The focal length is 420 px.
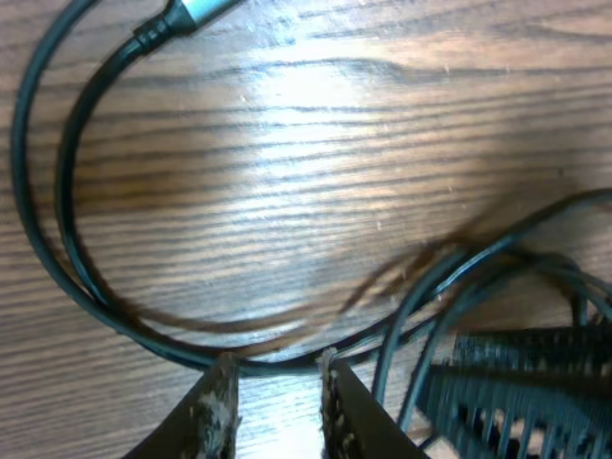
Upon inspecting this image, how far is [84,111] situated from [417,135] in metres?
0.108

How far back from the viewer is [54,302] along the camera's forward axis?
129 millimetres

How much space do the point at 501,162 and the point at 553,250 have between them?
1.87 inches

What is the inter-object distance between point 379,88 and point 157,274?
9.6 centimetres

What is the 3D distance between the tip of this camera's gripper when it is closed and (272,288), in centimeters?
5.4

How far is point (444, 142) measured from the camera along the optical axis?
0.150 meters

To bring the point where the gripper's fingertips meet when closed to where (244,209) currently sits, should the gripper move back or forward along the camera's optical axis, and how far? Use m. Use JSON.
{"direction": "forward", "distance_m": 0.043}

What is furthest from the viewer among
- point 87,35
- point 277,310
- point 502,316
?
point 502,316

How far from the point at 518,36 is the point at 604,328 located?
10.2cm

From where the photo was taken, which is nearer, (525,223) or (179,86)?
(179,86)

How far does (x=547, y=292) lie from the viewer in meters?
0.179

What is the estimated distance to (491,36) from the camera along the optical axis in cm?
14.5

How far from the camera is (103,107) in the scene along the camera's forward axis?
11.9 cm

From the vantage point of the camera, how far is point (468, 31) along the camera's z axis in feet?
0.466

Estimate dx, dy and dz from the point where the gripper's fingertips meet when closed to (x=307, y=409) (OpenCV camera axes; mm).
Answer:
(6, 38, 69)

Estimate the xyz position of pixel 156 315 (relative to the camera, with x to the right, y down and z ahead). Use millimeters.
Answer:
(-51, 29, 139)

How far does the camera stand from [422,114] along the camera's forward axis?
0.145m

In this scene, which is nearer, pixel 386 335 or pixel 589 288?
pixel 386 335

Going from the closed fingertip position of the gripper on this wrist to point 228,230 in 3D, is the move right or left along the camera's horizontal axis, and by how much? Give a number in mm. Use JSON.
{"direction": "left", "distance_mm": 21}

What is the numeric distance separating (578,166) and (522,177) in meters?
0.026

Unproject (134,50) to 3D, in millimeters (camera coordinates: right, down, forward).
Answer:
(-50, -52, 117)

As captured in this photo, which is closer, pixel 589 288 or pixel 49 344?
pixel 49 344

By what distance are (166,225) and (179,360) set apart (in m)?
0.049

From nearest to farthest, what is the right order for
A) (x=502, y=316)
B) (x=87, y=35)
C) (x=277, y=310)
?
(x=87, y=35)
(x=277, y=310)
(x=502, y=316)

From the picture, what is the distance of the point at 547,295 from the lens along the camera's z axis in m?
0.180

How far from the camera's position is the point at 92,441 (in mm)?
145

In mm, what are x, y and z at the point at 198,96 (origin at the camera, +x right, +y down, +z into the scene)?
(-33, -41, 125)
